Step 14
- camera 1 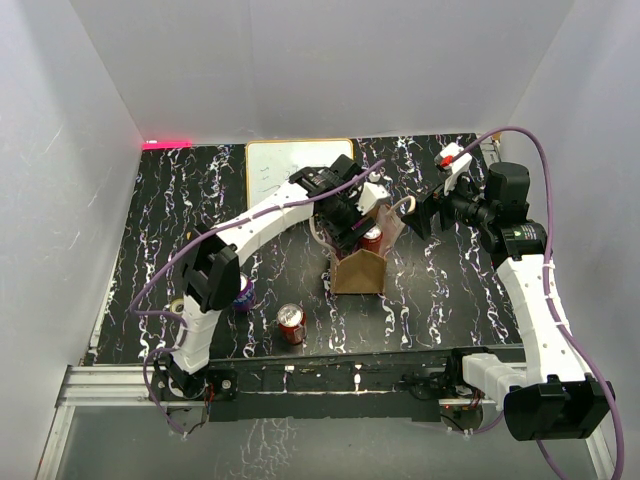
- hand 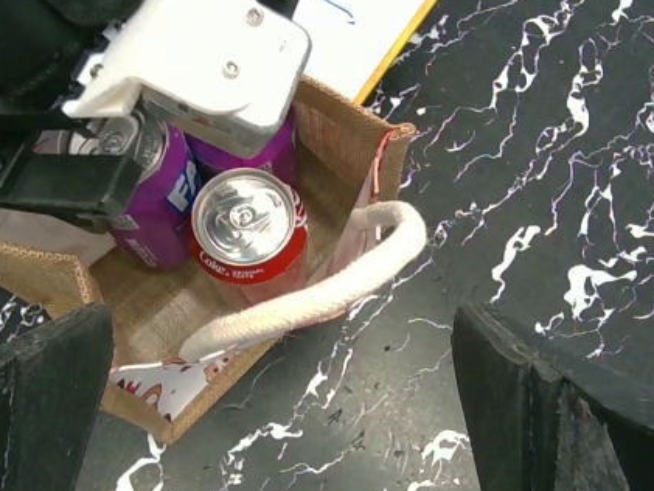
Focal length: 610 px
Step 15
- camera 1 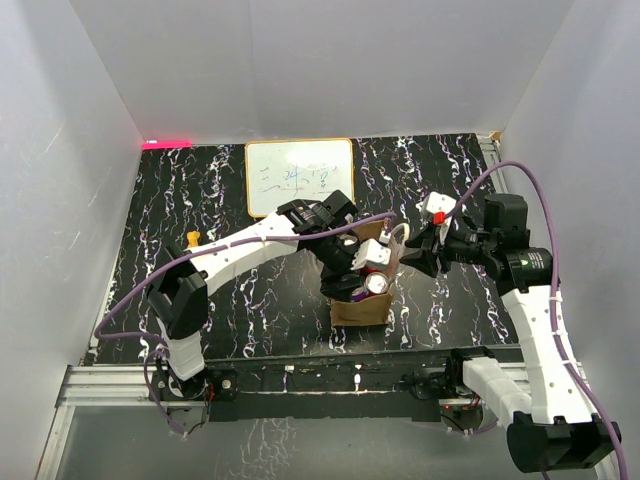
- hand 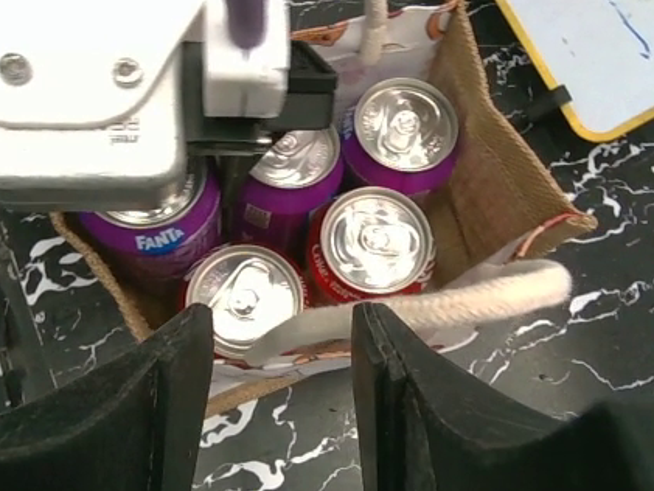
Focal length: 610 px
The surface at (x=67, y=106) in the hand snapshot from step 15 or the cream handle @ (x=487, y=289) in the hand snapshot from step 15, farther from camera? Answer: The cream handle @ (x=487, y=289) in the hand snapshot from step 15.
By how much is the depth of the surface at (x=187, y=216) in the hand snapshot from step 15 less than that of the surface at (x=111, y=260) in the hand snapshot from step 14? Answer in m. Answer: 0.162 m.
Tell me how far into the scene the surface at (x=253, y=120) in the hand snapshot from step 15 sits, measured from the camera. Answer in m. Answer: About 0.125 m.
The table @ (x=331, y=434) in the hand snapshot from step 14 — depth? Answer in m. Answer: About 0.396 m.
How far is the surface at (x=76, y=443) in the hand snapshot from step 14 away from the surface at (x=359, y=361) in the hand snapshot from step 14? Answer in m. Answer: About 0.298 m.
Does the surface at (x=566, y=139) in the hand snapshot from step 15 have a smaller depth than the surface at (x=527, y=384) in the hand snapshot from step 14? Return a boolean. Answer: False
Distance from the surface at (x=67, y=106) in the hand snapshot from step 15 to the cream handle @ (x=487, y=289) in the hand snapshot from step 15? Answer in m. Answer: About 0.105 m.
